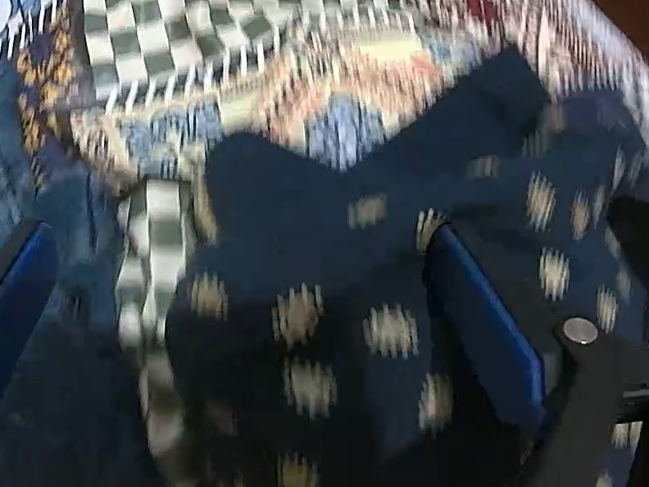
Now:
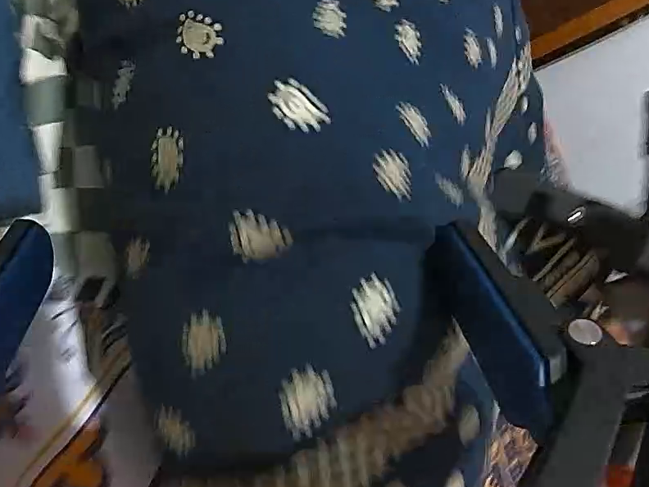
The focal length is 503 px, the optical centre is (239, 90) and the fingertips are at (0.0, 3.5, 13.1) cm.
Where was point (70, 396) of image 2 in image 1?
out of view
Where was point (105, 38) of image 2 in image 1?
[211, 390]
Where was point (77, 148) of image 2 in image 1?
[216, 483]
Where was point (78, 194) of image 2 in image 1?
out of view
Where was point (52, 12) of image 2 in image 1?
[163, 354]
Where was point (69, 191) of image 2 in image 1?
out of view
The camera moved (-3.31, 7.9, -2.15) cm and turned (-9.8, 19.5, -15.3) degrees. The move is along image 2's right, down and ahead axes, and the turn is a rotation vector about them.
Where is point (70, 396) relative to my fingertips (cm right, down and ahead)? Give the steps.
Match in image 1: out of view, so can't triangulate
Depth ≈ 11.6 cm
Right of the camera ≈ -4.7 cm
Down from the camera ≈ 8.6 cm
From the fingertips = (right, down, depth) − fingertips = (-4.7, 8.6, 11.6) − (0.0, 3.5, 13.1) = (-4.7, 5.1, -1.5) cm
Would closing now pinch that exact spot? no
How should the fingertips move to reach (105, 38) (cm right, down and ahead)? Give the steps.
Match in image 1: (211, 390)
Lens distortion: too large to triangulate
Depth ≈ 13.8 cm
Right of the camera = (x − centre x) × depth / focal length = (105 − 239) × 13.8 / 503 = -3.7 cm
Down from the camera = (y − centre y) × depth / focal length = (38 − 90) × 13.8 / 503 = -1.4 cm
From the fingertips = (right, down, depth) − fingertips = (-3.7, -1.4, 13.8) − (0.0, 3.5, 13.1) = (-3.7, -4.9, 0.7) cm
Would closing now pinch that exact spot? no
